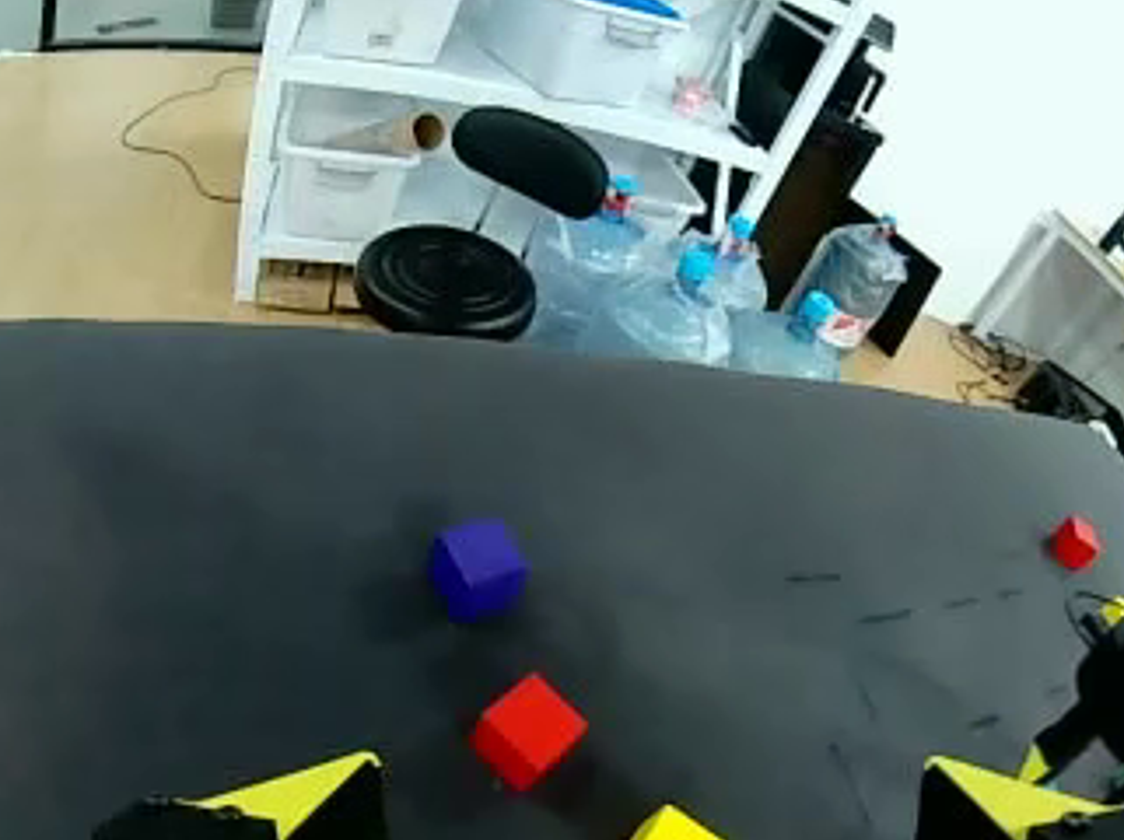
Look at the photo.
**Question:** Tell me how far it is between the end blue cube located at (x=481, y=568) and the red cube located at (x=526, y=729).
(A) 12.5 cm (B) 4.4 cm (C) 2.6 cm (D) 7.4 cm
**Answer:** D

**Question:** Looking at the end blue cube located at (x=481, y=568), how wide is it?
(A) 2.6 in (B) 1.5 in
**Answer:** B

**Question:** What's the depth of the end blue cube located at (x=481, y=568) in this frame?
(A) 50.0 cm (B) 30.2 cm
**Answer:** B

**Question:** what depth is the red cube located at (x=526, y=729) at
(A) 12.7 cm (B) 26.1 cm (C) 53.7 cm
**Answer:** B

